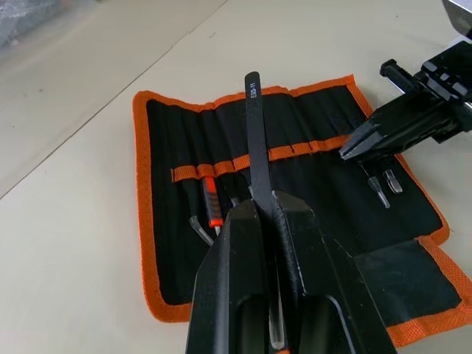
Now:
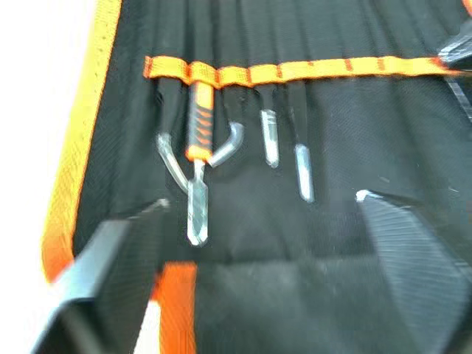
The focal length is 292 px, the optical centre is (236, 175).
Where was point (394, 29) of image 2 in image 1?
[314, 121]
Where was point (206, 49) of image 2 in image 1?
[204, 153]
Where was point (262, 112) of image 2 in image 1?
[249, 187]
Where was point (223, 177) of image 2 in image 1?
hidden
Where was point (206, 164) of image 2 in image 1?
[221, 227]
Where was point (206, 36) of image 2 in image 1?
[202, 144]
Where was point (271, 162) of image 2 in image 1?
hidden
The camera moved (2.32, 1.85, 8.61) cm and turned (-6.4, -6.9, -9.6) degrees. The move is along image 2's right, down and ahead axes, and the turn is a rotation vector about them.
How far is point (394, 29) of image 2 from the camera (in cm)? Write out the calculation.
Match in image 1: (314, 121)
Lens distortion: small
Without the rotation = (314, 121) rotated by (6.4, 6.9, 9.6) degrees = (367, 101)
Parallax in y = 101 - 29 = 72 px
Pixels from centre = 101 - 175 = -74 px
Depth = (focal length · move down - pixels from centre · move ahead) / parallax = (292 · 1.85 - (-74) · 8.61) / 72 = (540.2 - (-637.14)) / 72 = 1177.34 / 72 = 16.4 cm
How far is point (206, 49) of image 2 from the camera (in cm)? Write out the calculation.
Match in image 1: (204, 153)
Lens distortion: small
Without the rotation = (204, 153) rotated by (6.4, 6.9, 9.6) degrees = (246, 118)
Parallax in y = 118 - 49 = 69 px
Pixels from centre = 118 - 175 = -57 px
Depth = (focal length · move down - pixels from centre · move ahead) / parallax = (292 · 1.85 - (-57) · 8.61) / 69 = (540.2 - (-490.77)) / 69 = 1030.97 / 69 = 14.9 cm
